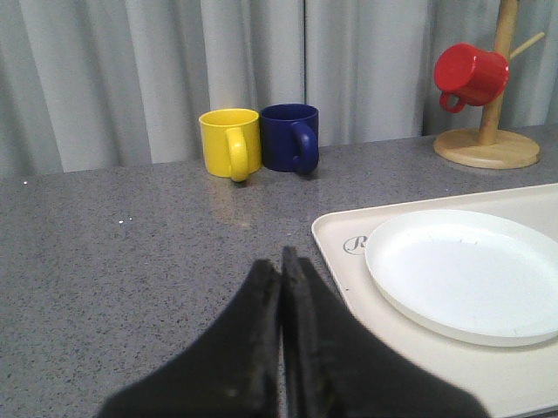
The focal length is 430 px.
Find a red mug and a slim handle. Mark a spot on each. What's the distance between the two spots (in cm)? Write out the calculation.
Red mug: pixel (469, 73), depth ≈ 55.2 cm
Slim handle: pixel (235, 137), depth ≈ 58.3 cm
Difference across the image ≈ 31.3 cm
Depth difference = 58.3 − 55.2 = 3.1 cm
Total distance = √(difference across the image² + depth difference²) = √(31.3² + 3.1²) = 31.5 cm
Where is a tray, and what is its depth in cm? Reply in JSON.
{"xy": [514, 380], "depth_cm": 29.8}
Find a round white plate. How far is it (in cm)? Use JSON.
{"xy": [472, 276], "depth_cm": 39.8}
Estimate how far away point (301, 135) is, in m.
0.583
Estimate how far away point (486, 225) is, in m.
0.451
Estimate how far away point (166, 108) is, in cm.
66.2
